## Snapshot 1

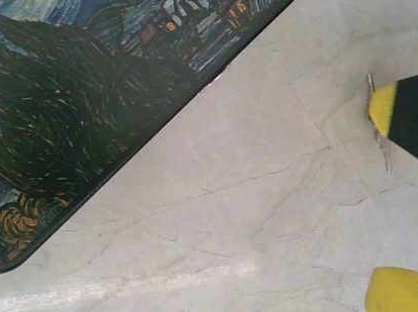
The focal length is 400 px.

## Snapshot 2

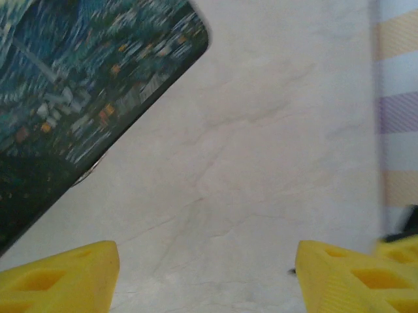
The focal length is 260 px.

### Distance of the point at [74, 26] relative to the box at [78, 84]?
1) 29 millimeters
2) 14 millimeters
1

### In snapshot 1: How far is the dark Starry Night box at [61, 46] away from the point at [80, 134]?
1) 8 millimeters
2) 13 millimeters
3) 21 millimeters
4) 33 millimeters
4

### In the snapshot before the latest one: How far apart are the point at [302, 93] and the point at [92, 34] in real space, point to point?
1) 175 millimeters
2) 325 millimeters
1

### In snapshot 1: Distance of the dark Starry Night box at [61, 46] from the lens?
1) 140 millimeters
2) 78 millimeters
1

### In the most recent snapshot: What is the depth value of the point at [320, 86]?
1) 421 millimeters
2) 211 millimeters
1

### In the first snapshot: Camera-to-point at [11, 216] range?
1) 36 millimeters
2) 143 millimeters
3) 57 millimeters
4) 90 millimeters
2

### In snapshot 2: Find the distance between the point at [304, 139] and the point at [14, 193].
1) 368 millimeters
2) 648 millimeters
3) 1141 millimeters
1

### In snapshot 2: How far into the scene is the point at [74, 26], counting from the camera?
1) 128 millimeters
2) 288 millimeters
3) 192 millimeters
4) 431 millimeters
1

